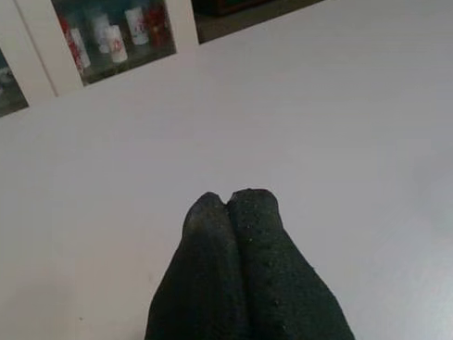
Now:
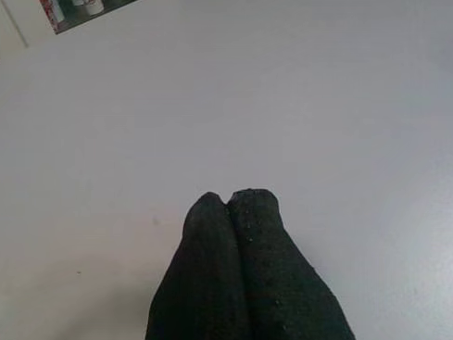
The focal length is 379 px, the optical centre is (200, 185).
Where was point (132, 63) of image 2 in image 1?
[152, 119]
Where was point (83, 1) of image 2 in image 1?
[109, 50]
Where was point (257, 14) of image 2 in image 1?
[267, 81]
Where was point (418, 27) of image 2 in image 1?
[410, 106]
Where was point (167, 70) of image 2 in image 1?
[183, 129]
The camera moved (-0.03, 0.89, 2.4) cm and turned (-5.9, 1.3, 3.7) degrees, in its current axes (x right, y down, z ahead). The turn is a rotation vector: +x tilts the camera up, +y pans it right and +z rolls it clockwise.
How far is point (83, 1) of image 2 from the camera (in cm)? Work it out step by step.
Match in image 1: (109, 50)
Lens distortion: small
Corrected for the turn = (109, 50) rotated by (5.9, -1.3, -3.7) degrees = (85, 10)
Shift in y = 10 − 1 = 9 px, too small to triangulate
Depth ≈ 81.3 cm
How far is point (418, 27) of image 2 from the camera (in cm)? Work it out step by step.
Match in image 1: (410, 106)
Lens distortion: small
Corrected for the turn = (410, 106) rotated by (5.9, -1.3, -3.7) degrees = (398, 52)
Shift in y = 52 − 27 = 25 px
Pixels from centre = 52 − 185 = -133 px
Depth = (focal length × move down − pixels from centre × move ahead) / shift = (379 × 0.89 − (-133) × 2.4) / 25 = (337.31 − (-319.2)) / 25 = 656.51 / 25 = 26.3 cm
